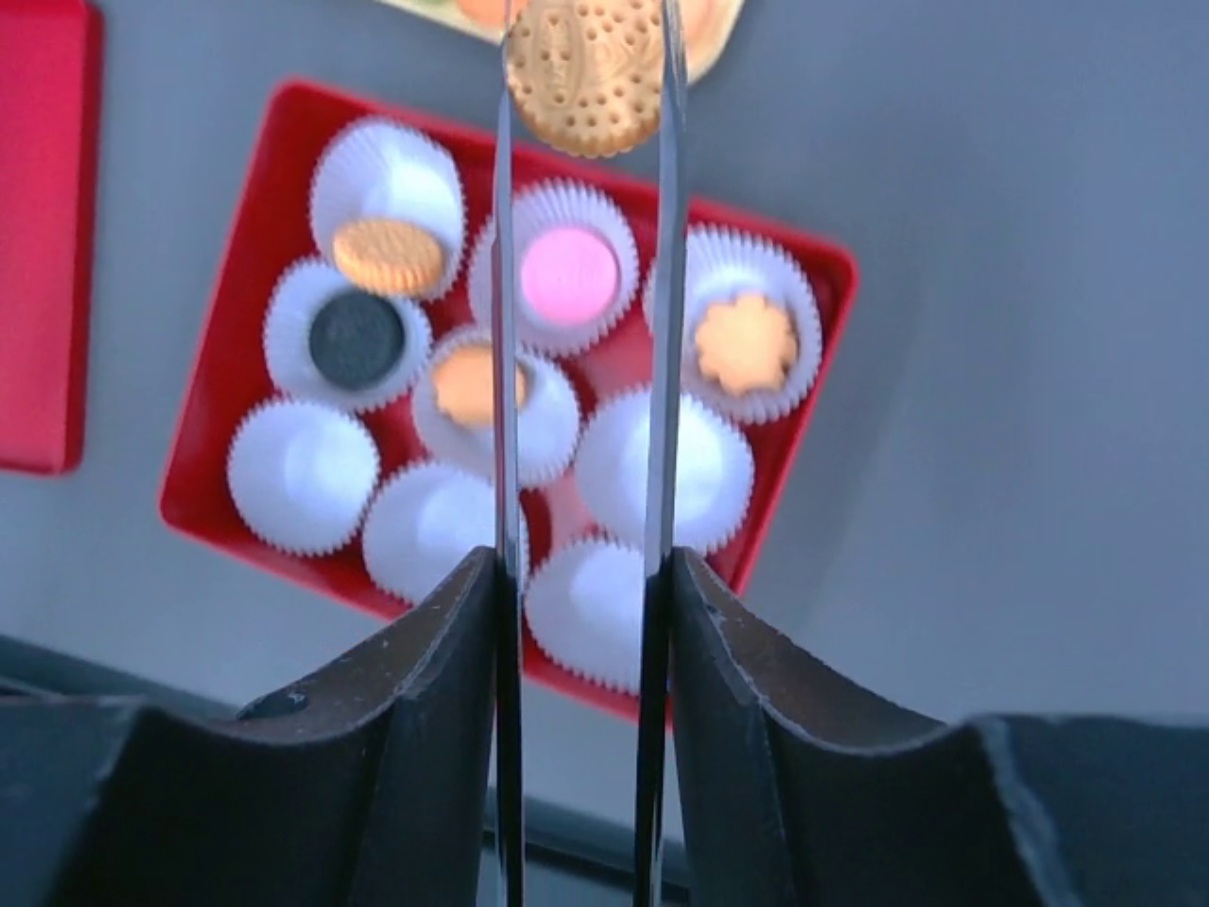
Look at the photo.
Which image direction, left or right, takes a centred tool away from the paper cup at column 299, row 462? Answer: Right.
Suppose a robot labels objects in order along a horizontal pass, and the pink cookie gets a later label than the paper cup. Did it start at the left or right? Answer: Left.
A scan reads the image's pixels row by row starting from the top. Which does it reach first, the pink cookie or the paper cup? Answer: The pink cookie.
